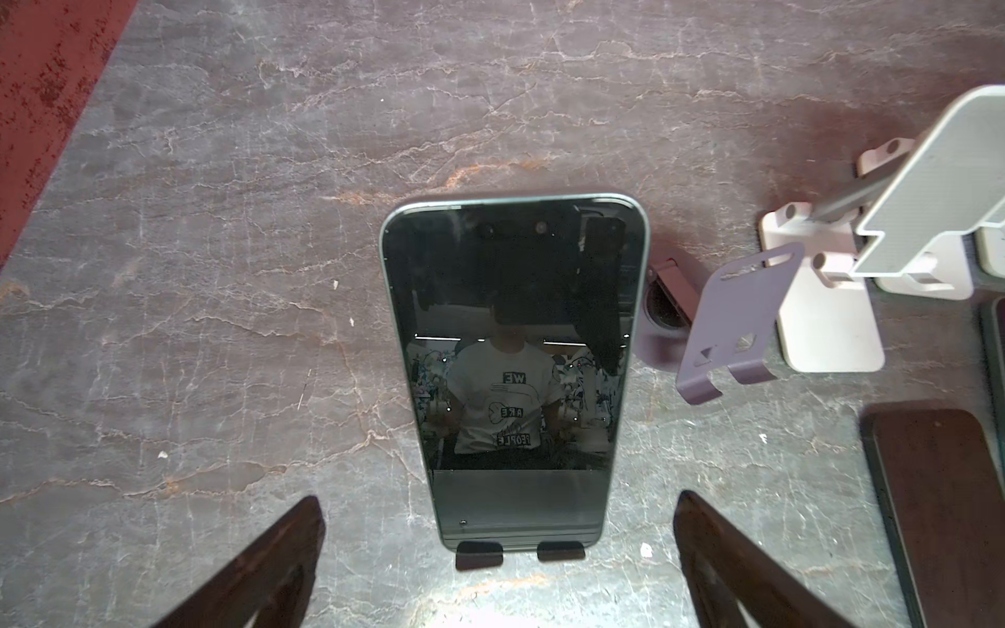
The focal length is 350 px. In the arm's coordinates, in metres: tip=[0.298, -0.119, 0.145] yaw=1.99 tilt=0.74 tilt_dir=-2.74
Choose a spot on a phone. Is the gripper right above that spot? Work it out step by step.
Phone: pixel (513, 354)
Going straight down, the gripper lands at: (493, 487)
Offset right in the picture ≈ 0.005 m
Offset up in the picture ≈ 0.041 m
Picture right, in the arm's axes = (cos(yaw), sin(yaw)) = (cos(1.99), sin(1.99)) = (-0.407, 0.913)
Picture up, in the arm's axes = (-sin(yaw), cos(yaw)) = (-0.913, -0.407)
Move = offset right * picture right + offset up * picture up = 0.005 * (-0.407, 0.913) + 0.041 * (-0.913, -0.407) = (-0.039, -0.012) m
New position = tip + move = (0.298, -0.119) + (-0.039, -0.012) = (0.259, -0.131) m
Length of the move = sqrt((-0.039)^2 + (-0.012)^2) = 0.041 m
Lined up (within 0.02 m)? 0.041 >= 0.02, so no
